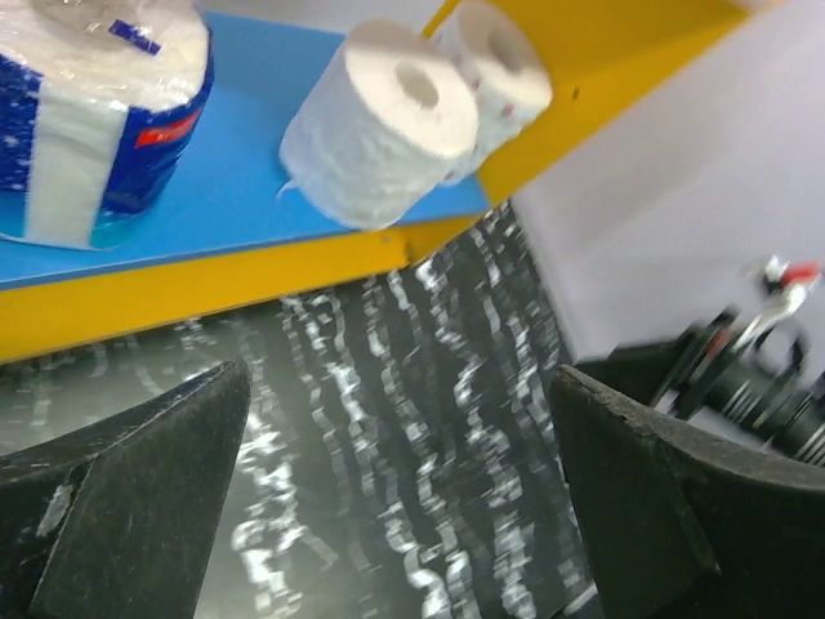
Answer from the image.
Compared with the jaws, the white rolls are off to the left.
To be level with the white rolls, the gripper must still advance 20.7 cm.
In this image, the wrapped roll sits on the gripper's left.
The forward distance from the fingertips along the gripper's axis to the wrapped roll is 10.1 cm.
